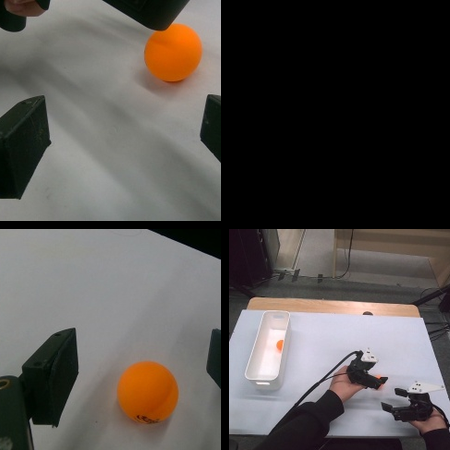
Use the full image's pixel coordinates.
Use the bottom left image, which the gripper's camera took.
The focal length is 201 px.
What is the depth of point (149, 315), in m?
0.20
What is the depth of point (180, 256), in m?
0.27
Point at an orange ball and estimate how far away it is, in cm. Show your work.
Location: (147, 392)
Opposite edges: (147, 361), (147, 423)
Apparent span = 423 - 361 = 62 px
Real span: about 3.8 cm
Distance from the camera = focal length * real span / apparent span = 201 * 3.8 / 62 = 12.3 cm
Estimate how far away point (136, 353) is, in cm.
17.3
